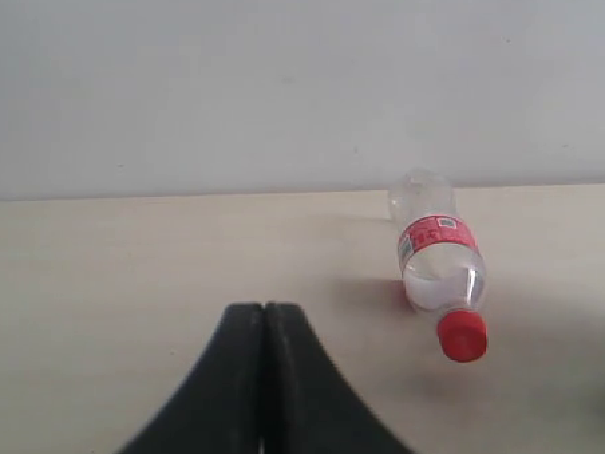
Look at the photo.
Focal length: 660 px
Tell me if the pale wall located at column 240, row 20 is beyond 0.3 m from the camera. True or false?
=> True.
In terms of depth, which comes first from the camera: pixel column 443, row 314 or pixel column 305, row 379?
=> Pixel column 305, row 379.
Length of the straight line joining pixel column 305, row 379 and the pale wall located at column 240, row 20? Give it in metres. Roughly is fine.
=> Approx. 0.58 m.
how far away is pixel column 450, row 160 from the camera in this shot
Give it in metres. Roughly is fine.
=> Approx. 0.75 m.
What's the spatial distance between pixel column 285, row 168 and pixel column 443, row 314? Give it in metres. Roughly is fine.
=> Approx. 0.31 m.
